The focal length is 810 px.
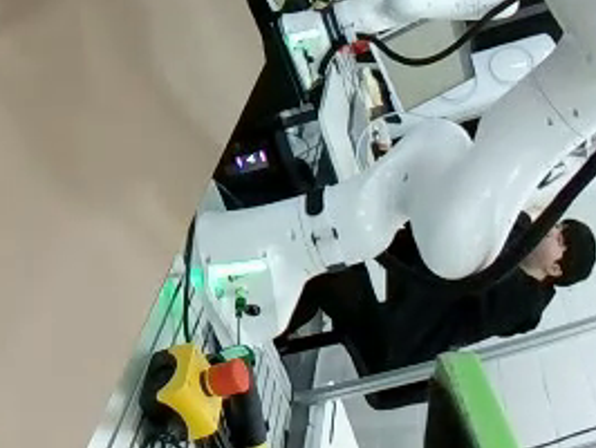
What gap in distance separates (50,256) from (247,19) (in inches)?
28.59

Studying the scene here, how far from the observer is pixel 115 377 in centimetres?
48.7

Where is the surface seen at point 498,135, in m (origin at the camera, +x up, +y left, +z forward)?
(0.100, -0.236, 0.929)

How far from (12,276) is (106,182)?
0.491 feet

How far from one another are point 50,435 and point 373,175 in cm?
71.1

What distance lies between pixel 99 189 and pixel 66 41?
0.351 feet

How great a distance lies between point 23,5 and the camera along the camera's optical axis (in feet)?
1.593

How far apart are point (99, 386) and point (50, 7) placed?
0.257 meters

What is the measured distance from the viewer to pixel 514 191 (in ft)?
3.080

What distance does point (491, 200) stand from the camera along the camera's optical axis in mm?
947

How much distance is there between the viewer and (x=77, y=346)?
453mm

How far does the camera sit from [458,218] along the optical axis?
96.5 cm

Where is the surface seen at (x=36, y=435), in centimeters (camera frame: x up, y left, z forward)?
(-11.0, 13.1, 39.0)

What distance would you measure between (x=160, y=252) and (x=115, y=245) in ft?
0.246

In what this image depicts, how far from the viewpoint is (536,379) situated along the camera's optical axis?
3281 mm

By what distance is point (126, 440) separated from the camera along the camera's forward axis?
0.771 meters

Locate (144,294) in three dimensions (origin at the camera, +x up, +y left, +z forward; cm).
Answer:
(-5.0, 10.6, 55.8)

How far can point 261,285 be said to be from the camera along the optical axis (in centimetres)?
108.2
